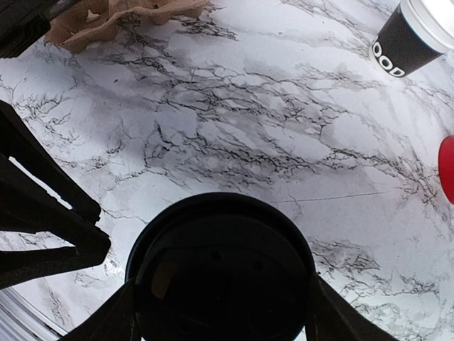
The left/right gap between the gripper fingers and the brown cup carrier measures 17.2 cm left.
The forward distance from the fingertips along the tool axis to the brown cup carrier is 24.6 cm.
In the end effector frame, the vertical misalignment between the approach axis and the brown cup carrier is 15.1 cm up.
